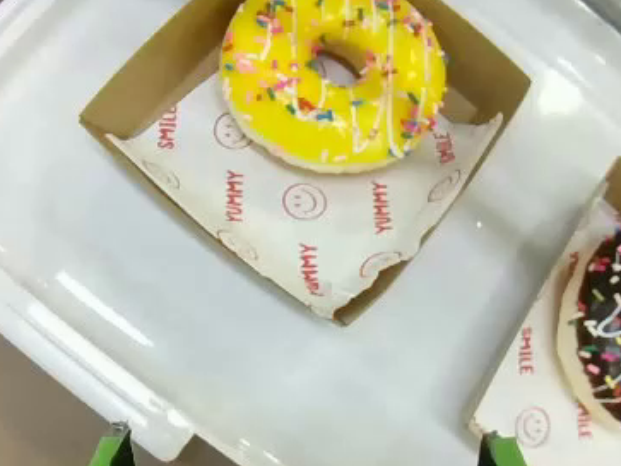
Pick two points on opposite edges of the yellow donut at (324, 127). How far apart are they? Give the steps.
Actual size ≈ 9.1 cm
Edge pixels: (224, 40), (441, 102)
Size in pixels = √((441 - 224)² + (102 - 40)²) = 226 px
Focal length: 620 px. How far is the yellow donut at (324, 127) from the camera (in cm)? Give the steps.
Depth = focal length × actual size / size in pixels = 620 × 9.1 / 226 = 25.0 cm
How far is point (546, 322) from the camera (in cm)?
25.1
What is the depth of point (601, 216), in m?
0.259
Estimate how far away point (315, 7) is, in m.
0.237
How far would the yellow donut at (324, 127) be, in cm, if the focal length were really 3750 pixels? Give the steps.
Depth = focal length × actual size / size in pixels = 3750 × 9.1 / 226 = 151.0 cm
